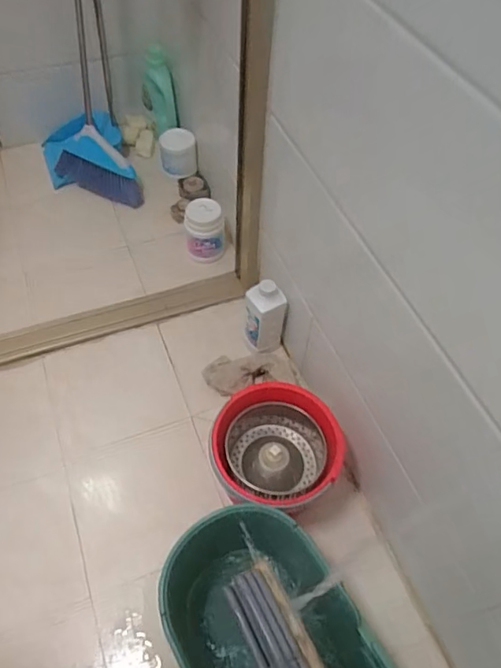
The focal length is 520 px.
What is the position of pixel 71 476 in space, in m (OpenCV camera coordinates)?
(-0.384, 0.307, 1.123)

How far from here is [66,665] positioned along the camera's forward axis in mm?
929

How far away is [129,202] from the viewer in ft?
5.296

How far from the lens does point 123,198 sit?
5.256 ft

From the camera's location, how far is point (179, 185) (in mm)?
1621

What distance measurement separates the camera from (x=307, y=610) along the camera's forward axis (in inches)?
30.50

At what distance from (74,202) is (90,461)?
826 millimetres

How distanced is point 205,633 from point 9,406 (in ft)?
2.144

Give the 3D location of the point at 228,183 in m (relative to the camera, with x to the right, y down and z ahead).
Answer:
(-0.067, -0.445, 1.554)

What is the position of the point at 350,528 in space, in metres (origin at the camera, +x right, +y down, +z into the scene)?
(0.207, 0.401, 1.078)

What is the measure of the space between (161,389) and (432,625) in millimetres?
739

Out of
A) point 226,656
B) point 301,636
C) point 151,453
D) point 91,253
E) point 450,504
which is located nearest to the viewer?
point 301,636

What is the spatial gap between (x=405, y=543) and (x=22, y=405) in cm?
88.5

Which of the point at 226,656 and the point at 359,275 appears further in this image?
the point at 359,275

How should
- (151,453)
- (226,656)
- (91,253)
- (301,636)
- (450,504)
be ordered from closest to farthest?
(301,636), (226,656), (450,504), (151,453), (91,253)

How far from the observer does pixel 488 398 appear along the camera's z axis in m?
0.993

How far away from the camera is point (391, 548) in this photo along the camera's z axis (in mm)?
1042

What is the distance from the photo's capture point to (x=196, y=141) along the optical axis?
150.5 centimetres

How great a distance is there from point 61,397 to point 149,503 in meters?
0.342

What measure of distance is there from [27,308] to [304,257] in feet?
2.920

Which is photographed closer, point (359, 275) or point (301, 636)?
point (301, 636)

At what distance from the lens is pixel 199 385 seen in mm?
1254

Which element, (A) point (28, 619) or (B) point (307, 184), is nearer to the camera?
(A) point (28, 619)
